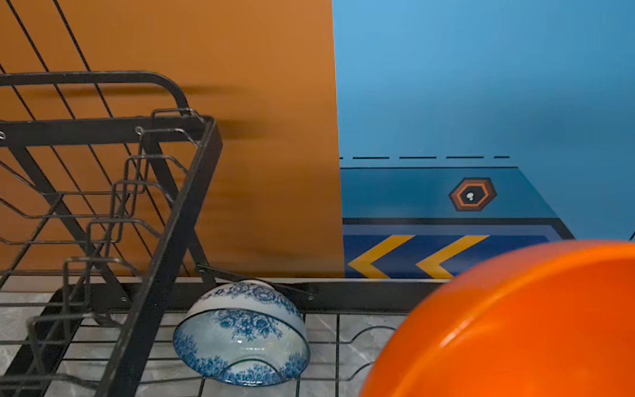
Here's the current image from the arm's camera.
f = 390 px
**Question:** Point (542,9) and point (385,156): which one is nearer to the camera?
**Answer:** point (542,9)

**Question:** What is the depth value of point (557,202)? In cm, please. Number only.
**Answer:** 38.7

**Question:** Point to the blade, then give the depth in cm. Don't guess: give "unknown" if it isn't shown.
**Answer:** unknown

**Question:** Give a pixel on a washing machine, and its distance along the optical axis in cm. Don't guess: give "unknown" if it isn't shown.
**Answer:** unknown

**Question:** Give the pixel coordinates of a blue-white floral bowl. Don't guess: give "unknown" if it isn't shown.
**Answer:** (241,333)

